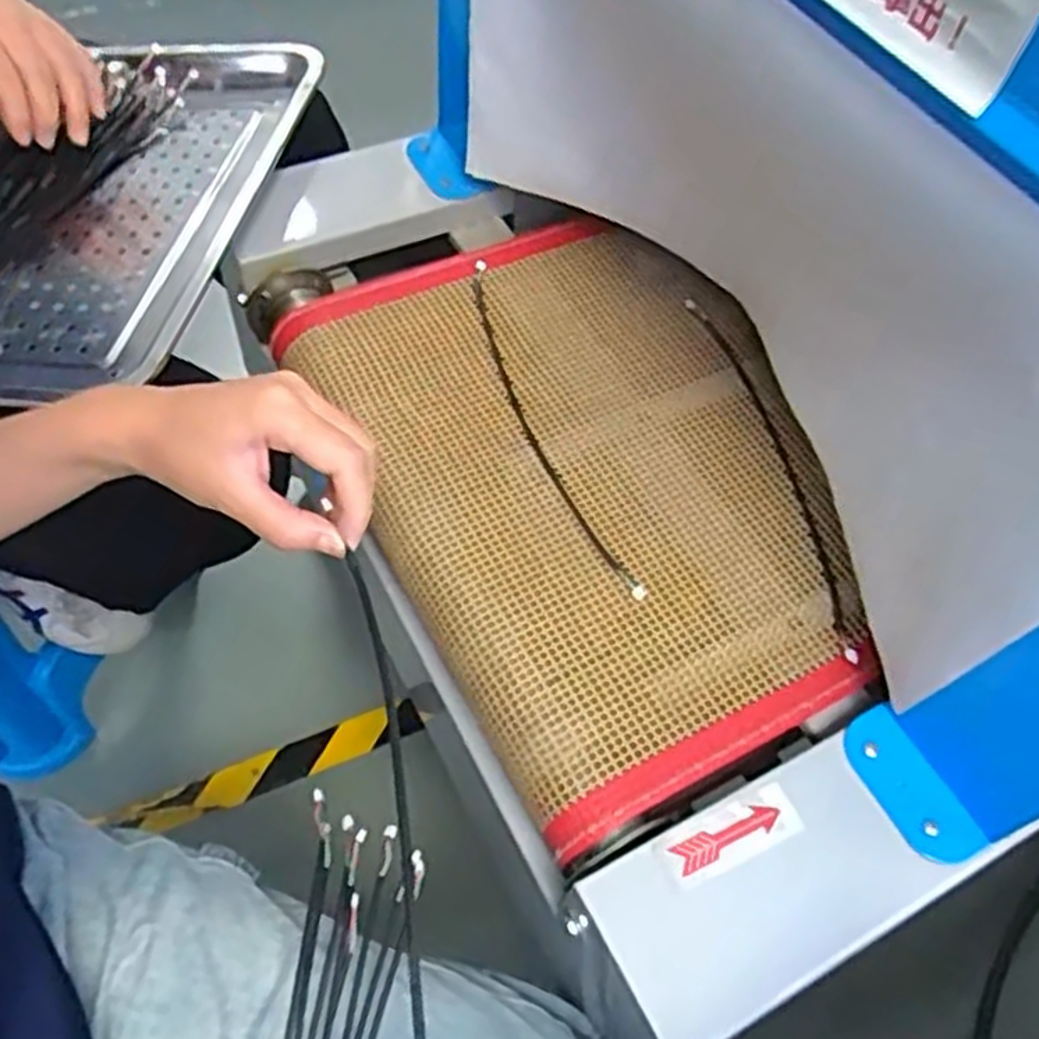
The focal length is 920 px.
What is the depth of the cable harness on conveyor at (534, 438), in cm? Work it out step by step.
Edge pixels: (472, 273), (632, 598)
True size ≈ 22.9 cm
Apparent size = √((632 − 472)² + (598 − 273)²) = 362 px
Depth = focal length × true size ÷ apparent size = 920 × 22.9 ÷ 362 = 58.2 cm
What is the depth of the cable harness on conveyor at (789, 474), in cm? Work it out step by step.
Edge pixels: (697, 304), (859, 661)
True size ≈ 24.6 cm
Apparent size = √((859 − 697)² + (661 − 304)²) = 392 px
Depth = focal length × true size ÷ apparent size = 920 × 24.6 ÷ 392 = 57.7 cm
